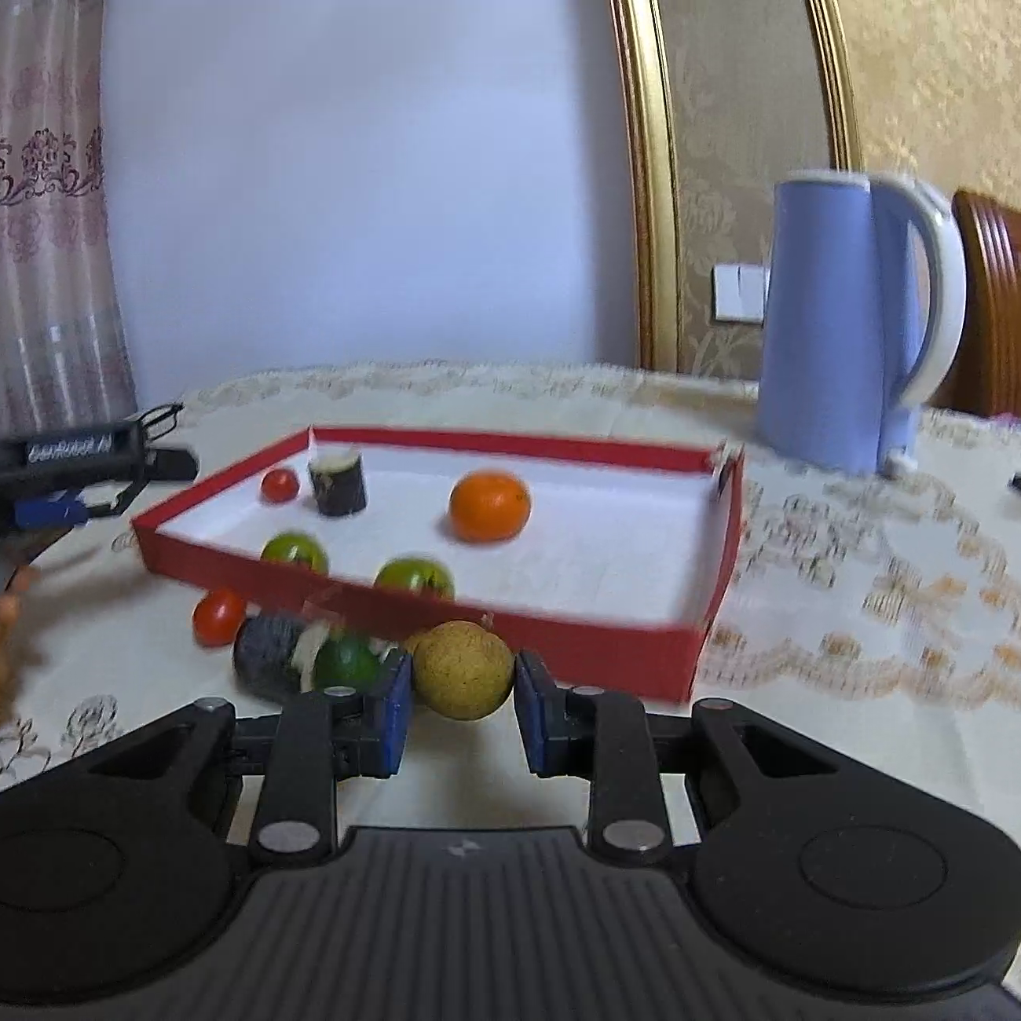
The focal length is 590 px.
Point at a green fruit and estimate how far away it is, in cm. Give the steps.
Pixel: (292, 547)
Opposite edges: (267, 542), (327, 557)
Apparent size = √((327 - 267)² + (557 - 542)²) = 62 px
Actual size ≈ 3.0 cm
Depth = focal length × actual size / apparent size = 590 × 3.0 / 62 = 28.5 cm
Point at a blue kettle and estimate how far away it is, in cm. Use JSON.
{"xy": [850, 363], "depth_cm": 35.1}
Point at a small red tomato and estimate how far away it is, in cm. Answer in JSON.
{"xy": [222, 611], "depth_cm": 25.1}
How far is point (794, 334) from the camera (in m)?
0.384
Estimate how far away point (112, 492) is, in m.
0.469
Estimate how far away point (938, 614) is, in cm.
21.4
